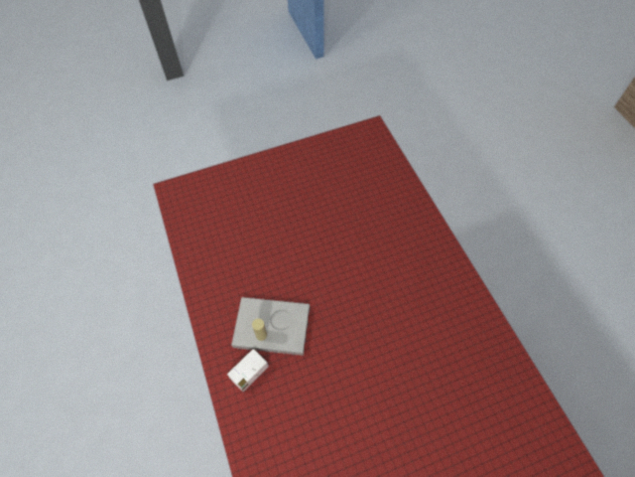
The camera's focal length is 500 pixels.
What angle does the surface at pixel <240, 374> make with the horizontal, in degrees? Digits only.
0
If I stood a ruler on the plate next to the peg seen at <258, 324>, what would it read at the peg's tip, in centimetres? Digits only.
6.8
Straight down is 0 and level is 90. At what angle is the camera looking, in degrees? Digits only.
31
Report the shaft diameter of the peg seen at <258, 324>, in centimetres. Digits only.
2.6
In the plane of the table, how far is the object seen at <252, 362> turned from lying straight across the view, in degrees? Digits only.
46
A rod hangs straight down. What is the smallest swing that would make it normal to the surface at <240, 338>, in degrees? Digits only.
0
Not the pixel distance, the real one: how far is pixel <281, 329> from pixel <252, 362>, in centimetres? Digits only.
10.1
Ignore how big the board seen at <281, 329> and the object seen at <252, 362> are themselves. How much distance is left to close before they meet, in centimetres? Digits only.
0.8
